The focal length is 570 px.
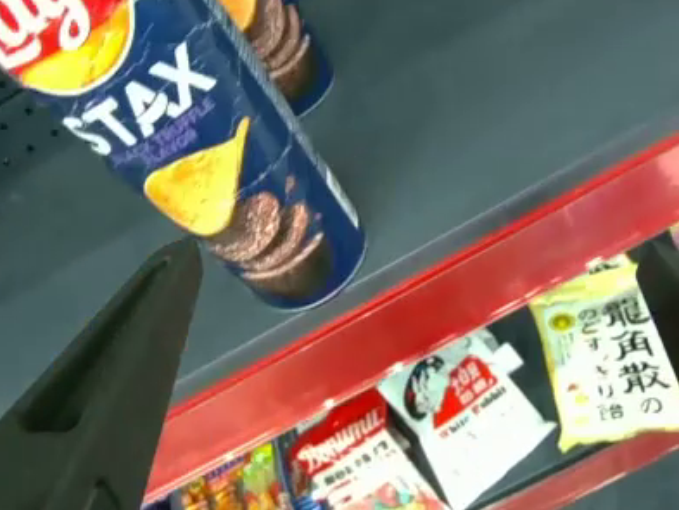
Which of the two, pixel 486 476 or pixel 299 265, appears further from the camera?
pixel 486 476

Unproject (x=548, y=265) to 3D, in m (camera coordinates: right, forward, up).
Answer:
(0.095, 0.255, -0.005)

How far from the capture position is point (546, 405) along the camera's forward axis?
0.592 m

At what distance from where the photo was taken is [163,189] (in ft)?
0.679

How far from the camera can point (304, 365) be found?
10.61 inches

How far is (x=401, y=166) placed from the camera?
0.299 m

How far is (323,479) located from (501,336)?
0.263 meters

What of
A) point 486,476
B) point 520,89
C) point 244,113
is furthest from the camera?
point 486,476

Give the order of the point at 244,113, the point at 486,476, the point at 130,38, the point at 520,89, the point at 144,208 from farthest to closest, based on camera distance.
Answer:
1. the point at 486,476
2. the point at 144,208
3. the point at 520,89
4. the point at 244,113
5. the point at 130,38

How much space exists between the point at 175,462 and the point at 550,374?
43.9 cm

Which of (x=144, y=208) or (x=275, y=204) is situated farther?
(x=144, y=208)

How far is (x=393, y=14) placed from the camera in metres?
0.391

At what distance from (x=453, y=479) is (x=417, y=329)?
0.389 metres

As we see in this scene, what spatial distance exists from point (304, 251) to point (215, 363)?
80 mm

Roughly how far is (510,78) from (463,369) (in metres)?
0.382

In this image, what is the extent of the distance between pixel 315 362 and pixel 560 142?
0.504 feet

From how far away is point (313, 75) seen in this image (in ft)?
1.165

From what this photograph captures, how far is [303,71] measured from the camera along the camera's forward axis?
34.7 cm

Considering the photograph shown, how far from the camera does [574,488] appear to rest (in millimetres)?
566

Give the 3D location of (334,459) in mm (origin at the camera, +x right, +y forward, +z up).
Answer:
(-6, 630, -230)

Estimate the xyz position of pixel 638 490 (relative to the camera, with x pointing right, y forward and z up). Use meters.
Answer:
(0.471, 0.850, -0.372)

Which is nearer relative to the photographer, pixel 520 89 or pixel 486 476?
pixel 520 89

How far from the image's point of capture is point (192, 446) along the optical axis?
0.287 meters
